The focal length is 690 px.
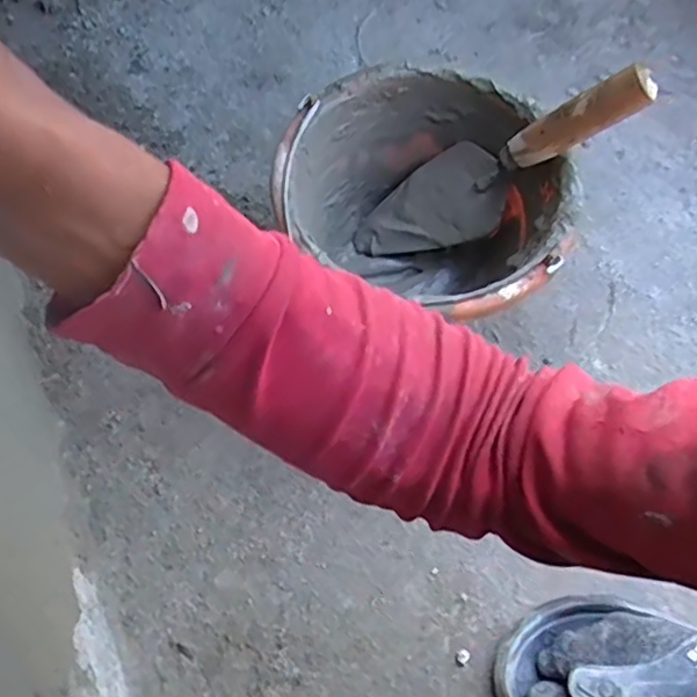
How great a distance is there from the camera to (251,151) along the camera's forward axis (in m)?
0.77

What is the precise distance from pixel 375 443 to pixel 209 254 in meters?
0.11

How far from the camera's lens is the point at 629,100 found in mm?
529

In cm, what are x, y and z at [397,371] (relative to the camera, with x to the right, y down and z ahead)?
(1.9, 0.9, 27.6)

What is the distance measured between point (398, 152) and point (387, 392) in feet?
1.52

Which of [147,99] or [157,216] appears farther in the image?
[147,99]

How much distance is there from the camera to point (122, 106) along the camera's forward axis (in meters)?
0.79

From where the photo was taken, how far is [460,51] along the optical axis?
846mm

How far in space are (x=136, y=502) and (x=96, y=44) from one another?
558 mm

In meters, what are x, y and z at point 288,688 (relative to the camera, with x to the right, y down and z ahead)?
(-0.048, 0.271, 0.554)

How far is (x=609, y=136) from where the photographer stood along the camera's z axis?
781 mm

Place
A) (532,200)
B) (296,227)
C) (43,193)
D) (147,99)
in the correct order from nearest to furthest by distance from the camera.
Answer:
(43,193)
(296,227)
(532,200)
(147,99)

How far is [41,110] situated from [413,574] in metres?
0.50

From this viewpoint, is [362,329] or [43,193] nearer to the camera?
[43,193]

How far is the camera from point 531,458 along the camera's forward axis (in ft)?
0.93

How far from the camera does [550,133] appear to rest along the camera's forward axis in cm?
56.3

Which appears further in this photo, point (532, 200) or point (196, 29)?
point (196, 29)

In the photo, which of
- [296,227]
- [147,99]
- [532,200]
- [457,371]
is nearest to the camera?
[457,371]

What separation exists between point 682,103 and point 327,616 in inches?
27.66

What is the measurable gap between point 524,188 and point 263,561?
405 mm

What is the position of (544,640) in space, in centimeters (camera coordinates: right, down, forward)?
(15.6, 23.3, 55.7)

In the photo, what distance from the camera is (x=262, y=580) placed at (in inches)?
23.08

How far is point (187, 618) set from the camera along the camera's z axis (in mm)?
569
